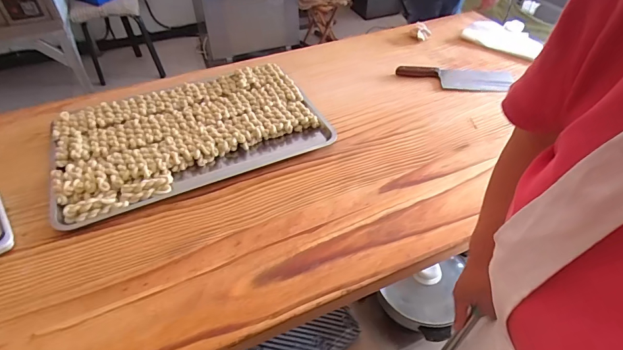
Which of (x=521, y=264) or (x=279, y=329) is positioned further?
(x=279, y=329)

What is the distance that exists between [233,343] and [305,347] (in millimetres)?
565

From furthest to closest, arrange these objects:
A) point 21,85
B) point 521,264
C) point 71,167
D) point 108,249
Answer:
point 21,85 > point 71,167 > point 108,249 > point 521,264

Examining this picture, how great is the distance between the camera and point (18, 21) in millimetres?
1293

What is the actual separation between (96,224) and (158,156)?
174 mm

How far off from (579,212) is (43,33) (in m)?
1.687

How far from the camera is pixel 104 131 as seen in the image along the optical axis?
821 millimetres

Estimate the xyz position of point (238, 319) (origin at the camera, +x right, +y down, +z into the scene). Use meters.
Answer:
(-0.111, 0.221, 0.571)

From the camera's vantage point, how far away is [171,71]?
6.372ft

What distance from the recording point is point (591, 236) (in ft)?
0.688

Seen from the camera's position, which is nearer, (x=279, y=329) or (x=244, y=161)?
(x=279, y=329)

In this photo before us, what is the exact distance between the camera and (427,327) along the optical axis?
1034 millimetres

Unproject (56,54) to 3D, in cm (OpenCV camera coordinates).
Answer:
(-98.6, -46.5, 144.2)

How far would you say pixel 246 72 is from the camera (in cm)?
94.8

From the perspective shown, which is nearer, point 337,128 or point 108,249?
point 108,249

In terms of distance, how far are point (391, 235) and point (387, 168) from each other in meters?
0.170

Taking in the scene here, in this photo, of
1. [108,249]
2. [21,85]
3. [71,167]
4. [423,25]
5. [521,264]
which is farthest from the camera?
[21,85]

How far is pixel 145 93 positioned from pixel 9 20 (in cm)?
81.2

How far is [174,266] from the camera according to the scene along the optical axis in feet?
2.091

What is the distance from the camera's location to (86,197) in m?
0.704

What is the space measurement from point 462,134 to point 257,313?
0.624m

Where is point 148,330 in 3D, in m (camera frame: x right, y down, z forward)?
(-0.242, 0.232, 0.555)

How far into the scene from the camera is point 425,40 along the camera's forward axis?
1.045 metres
